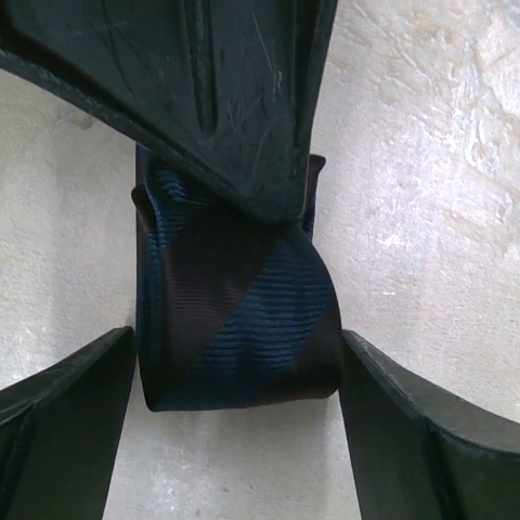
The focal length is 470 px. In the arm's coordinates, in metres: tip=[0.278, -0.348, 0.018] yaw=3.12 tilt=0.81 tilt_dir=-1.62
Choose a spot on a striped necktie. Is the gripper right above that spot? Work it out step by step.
Striped necktie: pixel (239, 341)
Going straight down, the gripper lands at: (234, 338)
Error right in the image ≈ 0.002 m
Error up in the image ≈ 0.006 m
Image right, in the arm's axes = (cos(yaw), sin(yaw)) = (cos(3.12), sin(3.12)) = (-1.000, 0.022)
Image up, in the arm's axes = (-sin(yaw), cos(yaw)) = (-0.022, -1.000)
Move = error right × image right + error up × image up = 0.002 × (-1.000, 0.022) + 0.006 × (-0.022, -1.000) = (-0.002, -0.006) m
New position = tip + move = (0.278, -0.348) + (-0.002, -0.006) = (0.276, -0.354) m
Distance to move = √((-0.002)² + (-0.006)²) = 0.006 m
Lined up (within 0.02 m)? 0.006 < 0.02, so yes
